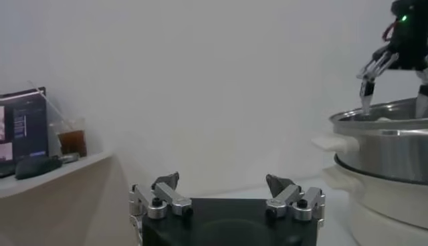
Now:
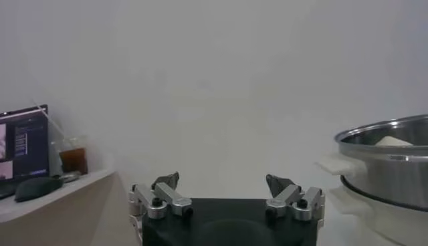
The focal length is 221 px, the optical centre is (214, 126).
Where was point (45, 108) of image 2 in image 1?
[43, 90]
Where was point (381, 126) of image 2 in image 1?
[377, 109]
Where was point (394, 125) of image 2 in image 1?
[390, 107]
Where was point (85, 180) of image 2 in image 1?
[84, 161]
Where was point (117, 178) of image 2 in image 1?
[116, 162]
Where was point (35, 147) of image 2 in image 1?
[33, 129]
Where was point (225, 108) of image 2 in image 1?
[223, 92]
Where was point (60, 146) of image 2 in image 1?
[59, 128]
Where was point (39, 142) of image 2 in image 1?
[37, 124]
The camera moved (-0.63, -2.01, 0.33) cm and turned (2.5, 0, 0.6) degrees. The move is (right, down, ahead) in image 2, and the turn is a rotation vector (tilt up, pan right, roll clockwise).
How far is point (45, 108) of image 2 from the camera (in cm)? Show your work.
In image 1: (43, 90)
Lens distortion: small
Without the rotation = (43, 90) rotated by (-2.5, 0, -0.6) degrees = (44, 102)
Shift in y = 102 - 108 = -6 px, too small to triangulate
Depth ≈ 73.0 cm
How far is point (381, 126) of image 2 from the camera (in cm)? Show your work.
In image 1: (377, 109)
Lens distortion: small
Without the rotation = (377, 109) rotated by (-2.5, 0, -0.6) degrees = (376, 117)
Shift in y = 117 - 126 = -9 px, too small to triangulate
Depth ≈ 43.6 cm
